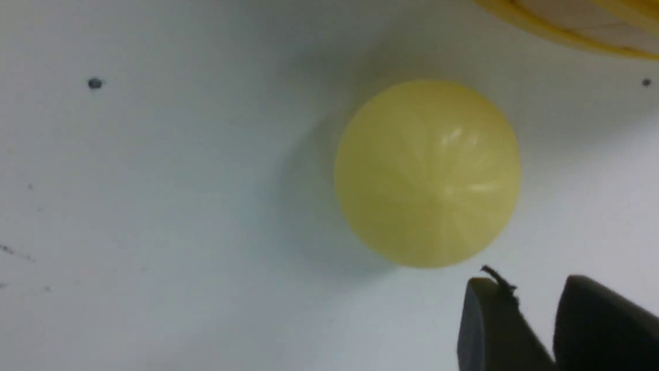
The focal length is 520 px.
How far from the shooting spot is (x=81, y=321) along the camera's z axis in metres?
0.181

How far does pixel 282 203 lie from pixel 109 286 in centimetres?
6.6

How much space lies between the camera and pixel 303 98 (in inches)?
6.70

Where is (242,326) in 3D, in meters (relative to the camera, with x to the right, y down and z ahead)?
(-0.031, 0.050, 0.185)

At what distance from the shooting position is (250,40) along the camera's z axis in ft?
0.542

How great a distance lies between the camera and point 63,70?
0.163 metres

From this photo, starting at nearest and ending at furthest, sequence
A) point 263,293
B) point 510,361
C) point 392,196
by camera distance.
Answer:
point 510,361 < point 392,196 < point 263,293

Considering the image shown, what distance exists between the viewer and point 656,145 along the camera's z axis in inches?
7.14

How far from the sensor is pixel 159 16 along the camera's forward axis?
0.162 m

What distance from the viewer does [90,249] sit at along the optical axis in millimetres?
176

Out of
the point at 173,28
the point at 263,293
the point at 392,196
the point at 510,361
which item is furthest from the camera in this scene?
the point at 263,293

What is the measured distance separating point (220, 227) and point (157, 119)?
0.041 m

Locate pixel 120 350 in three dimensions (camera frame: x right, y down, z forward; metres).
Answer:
(-0.073, 0.058, 0.184)

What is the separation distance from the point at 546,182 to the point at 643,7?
0.079 m

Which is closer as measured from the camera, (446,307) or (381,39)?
(381,39)

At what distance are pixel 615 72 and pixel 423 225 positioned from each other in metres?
0.090

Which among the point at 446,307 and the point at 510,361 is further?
the point at 446,307

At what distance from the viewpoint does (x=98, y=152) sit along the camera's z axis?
0.556ft

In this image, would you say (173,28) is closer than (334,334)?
Yes

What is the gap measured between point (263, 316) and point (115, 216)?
6.1 centimetres

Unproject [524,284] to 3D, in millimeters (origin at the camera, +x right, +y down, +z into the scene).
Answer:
(70, 35, 189)

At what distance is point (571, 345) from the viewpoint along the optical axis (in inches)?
4.09

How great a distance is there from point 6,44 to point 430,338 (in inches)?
6.69
